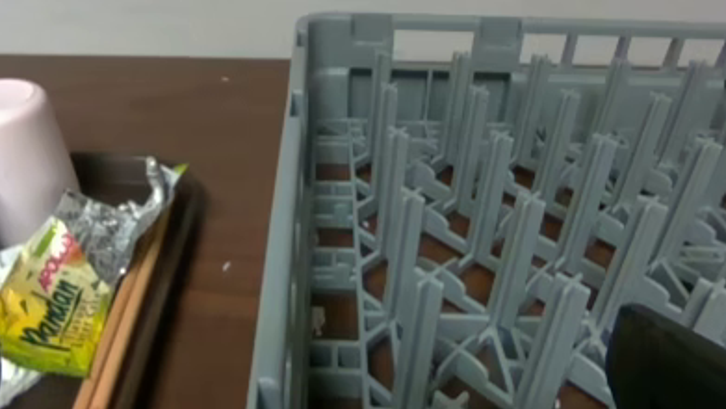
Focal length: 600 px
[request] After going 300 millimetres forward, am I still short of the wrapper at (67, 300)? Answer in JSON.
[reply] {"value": false}
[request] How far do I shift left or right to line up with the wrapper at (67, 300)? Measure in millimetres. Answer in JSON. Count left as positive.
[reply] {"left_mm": 120}
